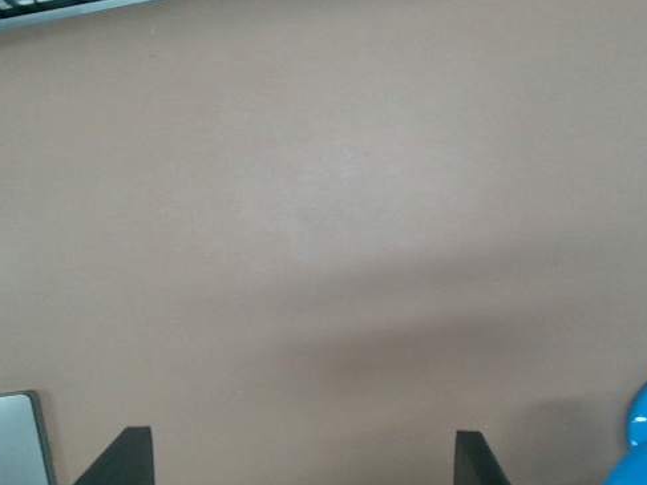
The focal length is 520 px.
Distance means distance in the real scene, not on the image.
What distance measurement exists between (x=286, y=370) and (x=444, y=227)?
0.744ft

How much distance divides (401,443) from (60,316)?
0.398m

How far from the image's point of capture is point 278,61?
541mm

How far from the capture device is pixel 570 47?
517 millimetres

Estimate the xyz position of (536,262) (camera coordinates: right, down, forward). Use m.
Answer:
(0.223, 0.021, 0.529)

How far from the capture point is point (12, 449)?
570 millimetres

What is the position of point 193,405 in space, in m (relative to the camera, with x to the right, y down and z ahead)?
(-0.142, 0.179, 0.563)

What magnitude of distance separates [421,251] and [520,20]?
0.841ft

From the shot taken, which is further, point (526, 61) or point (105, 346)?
point (105, 346)

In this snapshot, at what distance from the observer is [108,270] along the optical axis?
565 millimetres

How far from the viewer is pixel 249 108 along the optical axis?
0.545 meters

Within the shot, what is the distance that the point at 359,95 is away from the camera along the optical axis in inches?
21.09

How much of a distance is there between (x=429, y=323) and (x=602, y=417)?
21.1 centimetres

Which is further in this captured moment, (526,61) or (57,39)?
(57,39)

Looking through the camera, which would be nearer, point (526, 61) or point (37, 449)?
point (526, 61)

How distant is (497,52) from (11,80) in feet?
1.691

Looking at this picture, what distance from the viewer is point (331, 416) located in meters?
0.552

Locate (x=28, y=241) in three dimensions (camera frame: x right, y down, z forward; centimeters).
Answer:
(-32.2, -0.1, 57.1)

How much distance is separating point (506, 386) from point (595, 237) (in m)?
0.182

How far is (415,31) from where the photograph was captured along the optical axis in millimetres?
528

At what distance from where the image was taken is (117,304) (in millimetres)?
565
